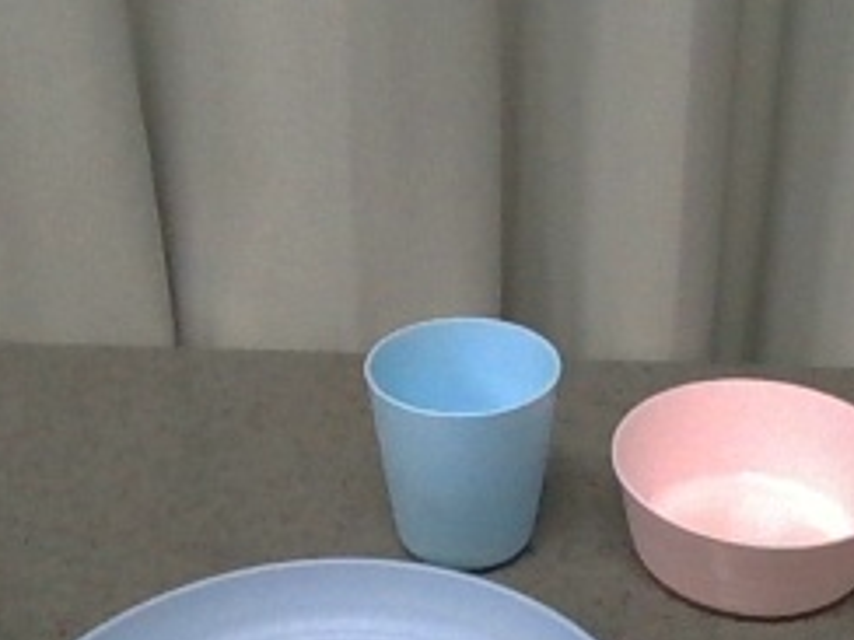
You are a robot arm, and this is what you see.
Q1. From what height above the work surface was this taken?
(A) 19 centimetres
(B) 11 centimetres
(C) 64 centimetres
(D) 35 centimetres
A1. (D)

